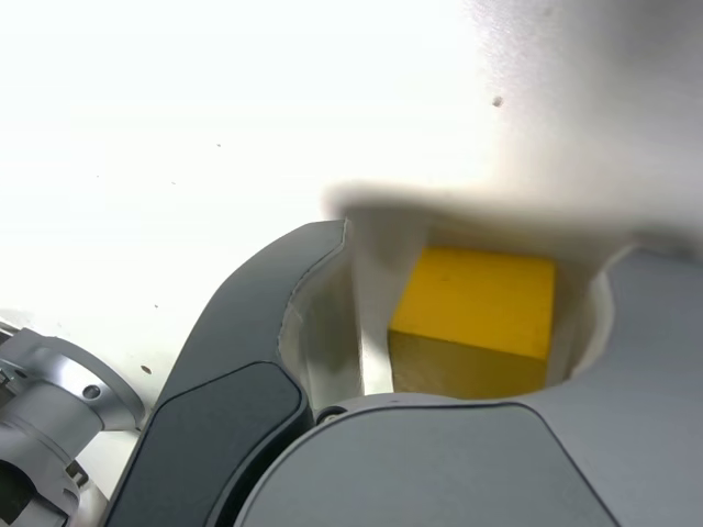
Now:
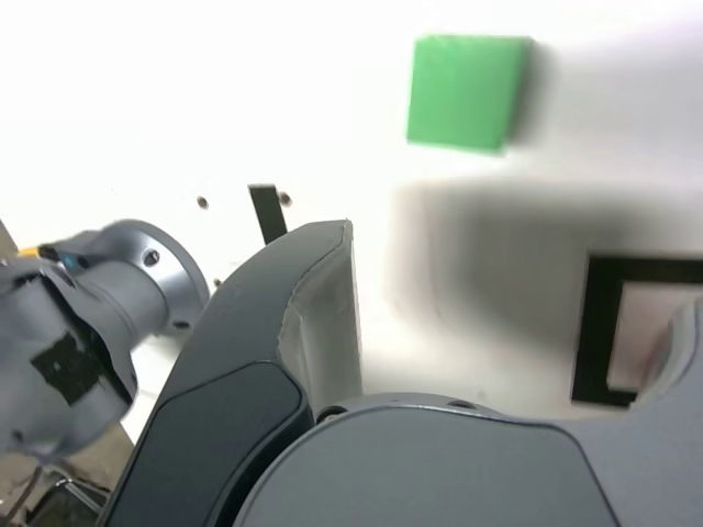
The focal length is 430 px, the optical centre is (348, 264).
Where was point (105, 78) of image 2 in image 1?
[56, 263]
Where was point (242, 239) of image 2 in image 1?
hidden
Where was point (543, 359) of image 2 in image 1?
out of view
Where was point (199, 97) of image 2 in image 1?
[152, 320]
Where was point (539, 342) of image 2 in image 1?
out of view
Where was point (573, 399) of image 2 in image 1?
out of view
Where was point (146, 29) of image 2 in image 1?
[103, 260]
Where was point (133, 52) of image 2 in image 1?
[88, 265]
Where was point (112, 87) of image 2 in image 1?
[63, 271]
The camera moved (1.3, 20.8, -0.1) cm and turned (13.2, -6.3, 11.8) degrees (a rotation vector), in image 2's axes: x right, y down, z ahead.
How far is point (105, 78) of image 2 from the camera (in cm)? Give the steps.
Match in image 1: (56, 263)
Lens distortion: small
Corrected for the turn = (56, 263) rotated by (-13.2, 6.3, -11.8) degrees = (126, 414)
Parallax in y = 414 - 78 = 336 px
Pixels from centre = 414 - 264 = 150 px
Depth = (focal length * move down - pixels from centre * move ahead) / parallax = (430 * 20.8 - 150 * (-0.1)) / 336 = (8944 - (-15)) / 336 = 8959 / 336 = 26.7 cm
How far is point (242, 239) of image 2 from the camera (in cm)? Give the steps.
Match in image 1: hidden, so can't triangulate
Depth by eye ~ 29.2 cm
